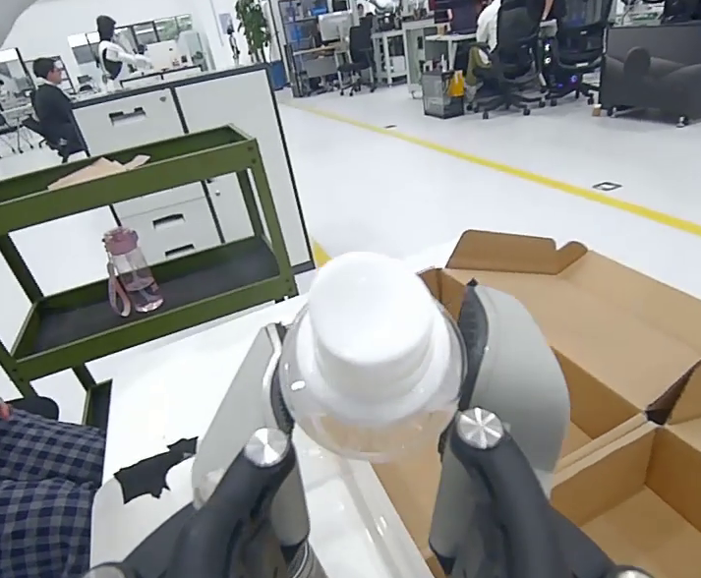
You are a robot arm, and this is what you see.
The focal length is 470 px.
depth from camera for the spot at pixel (196, 232)
Roughly is fine.
2.1 m
Which is more close to camera, the spot at pixel (146, 116) or the spot at pixel (307, 88)?
the spot at pixel (146, 116)
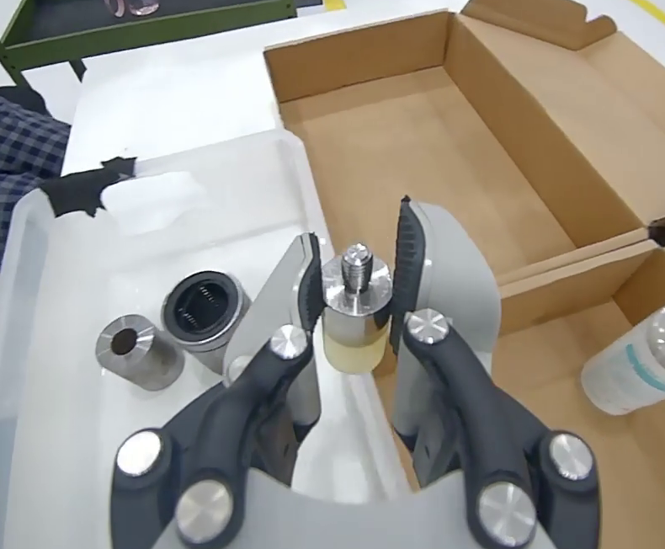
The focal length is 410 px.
depth from camera for the solid cylinder at pixel (135, 353)
Roughly is fine.
0.3 m
Which is more close to camera, the spot at pixel (335, 169) or the spot at pixel (60, 137)?
the spot at pixel (335, 169)
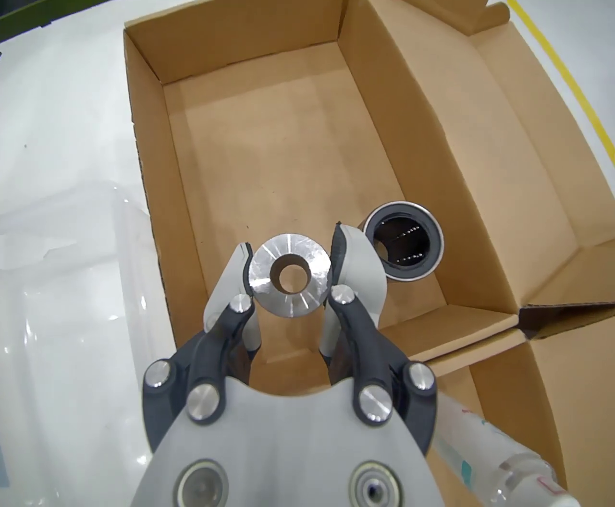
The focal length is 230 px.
depth from camera for the box at pixel (270, 144)
Roughly is fine.
0.2 m
Which is more close to camera, the spot at pixel (255, 235) or the black sleeve at pixel (402, 247)?
the black sleeve at pixel (402, 247)
